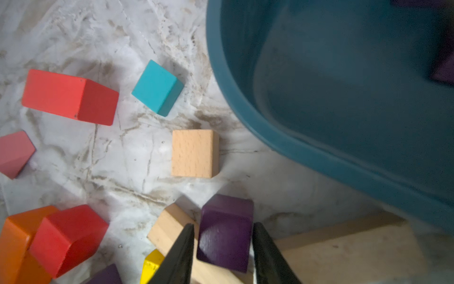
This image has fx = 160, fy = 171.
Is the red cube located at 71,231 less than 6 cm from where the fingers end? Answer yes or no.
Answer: No.
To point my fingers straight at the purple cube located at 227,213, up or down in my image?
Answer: up
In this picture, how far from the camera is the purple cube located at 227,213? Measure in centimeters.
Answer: 8.6
